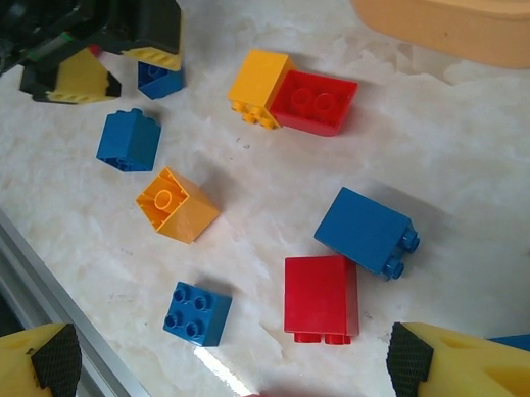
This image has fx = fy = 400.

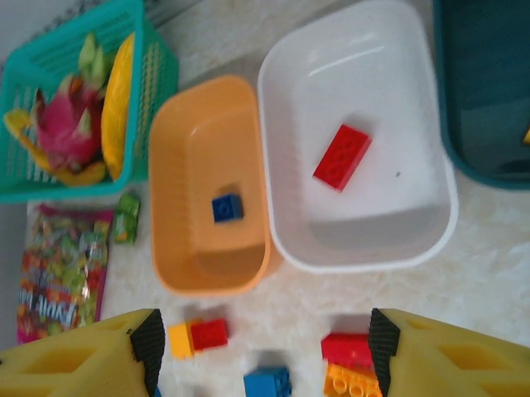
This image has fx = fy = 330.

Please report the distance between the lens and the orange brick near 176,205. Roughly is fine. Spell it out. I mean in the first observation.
twenty-five centimetres
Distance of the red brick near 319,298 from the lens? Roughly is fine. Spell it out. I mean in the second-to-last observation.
twenty centimetres
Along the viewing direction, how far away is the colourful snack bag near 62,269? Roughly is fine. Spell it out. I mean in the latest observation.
fifty-one centimetres
